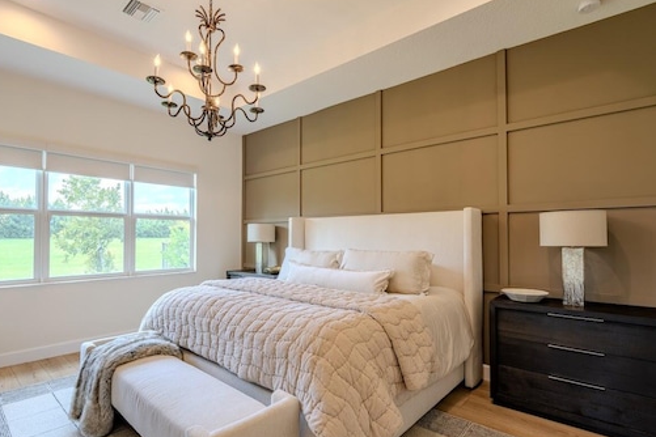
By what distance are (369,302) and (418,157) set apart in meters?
1.90

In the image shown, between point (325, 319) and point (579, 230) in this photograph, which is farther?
point (579, 230)

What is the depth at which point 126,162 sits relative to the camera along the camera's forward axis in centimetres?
391

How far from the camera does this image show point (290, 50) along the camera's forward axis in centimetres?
355

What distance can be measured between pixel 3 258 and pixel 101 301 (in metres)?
1.00

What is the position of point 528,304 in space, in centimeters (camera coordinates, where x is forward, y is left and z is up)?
(258, -138, -61)

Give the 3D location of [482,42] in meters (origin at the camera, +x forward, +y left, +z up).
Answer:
(3.02, -1.23, 1.43)

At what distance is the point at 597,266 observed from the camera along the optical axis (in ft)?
8.95

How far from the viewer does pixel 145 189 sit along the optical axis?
13.6 feet

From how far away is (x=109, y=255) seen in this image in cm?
381

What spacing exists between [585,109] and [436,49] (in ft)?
3.95

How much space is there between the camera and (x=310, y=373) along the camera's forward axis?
155cm

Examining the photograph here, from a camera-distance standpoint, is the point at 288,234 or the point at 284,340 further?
the point at 288,234

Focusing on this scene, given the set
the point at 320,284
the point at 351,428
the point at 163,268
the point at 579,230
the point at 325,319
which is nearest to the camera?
the point at 351,428

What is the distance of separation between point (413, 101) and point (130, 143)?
322cm

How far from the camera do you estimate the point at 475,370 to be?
2979 mm

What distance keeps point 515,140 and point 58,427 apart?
13.0 feet

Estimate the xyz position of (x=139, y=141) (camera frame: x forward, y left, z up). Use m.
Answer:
(4.06, 2.29, 0.92)

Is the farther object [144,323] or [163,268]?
[163,268]

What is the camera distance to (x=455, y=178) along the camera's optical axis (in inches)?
133

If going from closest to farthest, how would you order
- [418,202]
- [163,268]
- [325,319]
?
[325,319] < [418,202] < [163,268]

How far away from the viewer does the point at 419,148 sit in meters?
3.60

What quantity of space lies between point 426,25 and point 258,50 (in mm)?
1614
